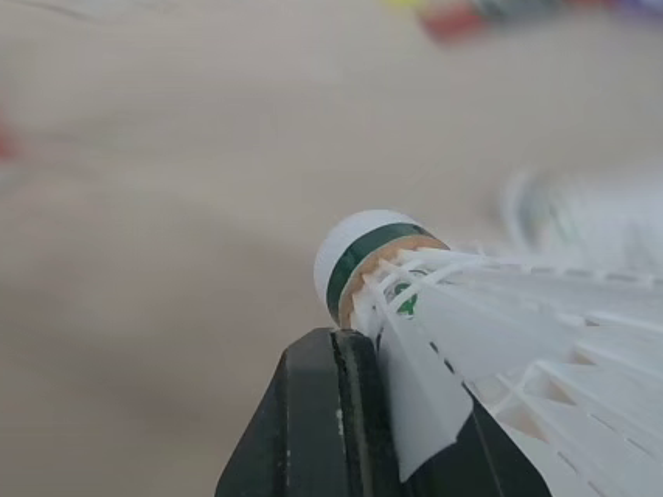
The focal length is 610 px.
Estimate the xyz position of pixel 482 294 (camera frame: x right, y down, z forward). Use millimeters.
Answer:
(24, 7, 97)

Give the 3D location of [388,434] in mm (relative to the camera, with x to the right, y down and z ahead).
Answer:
(6, 21, 67)

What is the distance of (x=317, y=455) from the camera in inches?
2.41

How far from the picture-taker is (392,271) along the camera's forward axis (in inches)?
3.89

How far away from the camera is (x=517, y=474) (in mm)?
63

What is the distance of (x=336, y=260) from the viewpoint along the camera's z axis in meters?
0.109

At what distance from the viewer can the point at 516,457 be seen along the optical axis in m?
0.065

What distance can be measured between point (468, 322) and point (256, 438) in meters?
0.038

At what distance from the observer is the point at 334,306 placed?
0.108 m

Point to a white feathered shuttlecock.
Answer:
(534,351)

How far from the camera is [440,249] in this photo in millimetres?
108

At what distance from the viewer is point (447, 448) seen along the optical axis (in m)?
0.064
